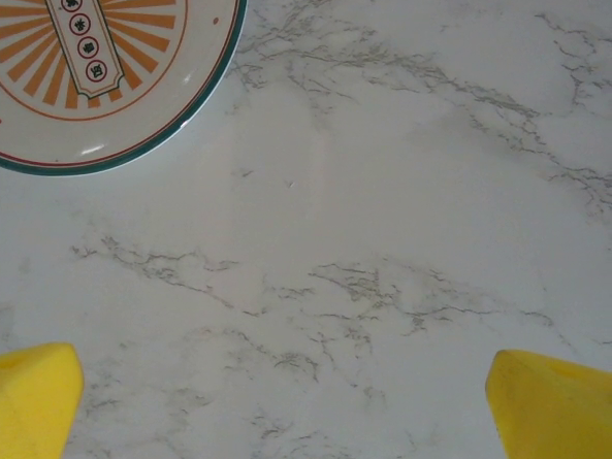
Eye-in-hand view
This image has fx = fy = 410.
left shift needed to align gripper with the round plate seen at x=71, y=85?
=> Yep.
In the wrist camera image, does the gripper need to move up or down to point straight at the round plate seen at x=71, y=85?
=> Up.
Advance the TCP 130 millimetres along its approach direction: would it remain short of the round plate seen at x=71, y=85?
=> Yep.
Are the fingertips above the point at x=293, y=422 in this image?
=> Yep.
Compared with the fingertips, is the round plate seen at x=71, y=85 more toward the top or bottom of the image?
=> Top.
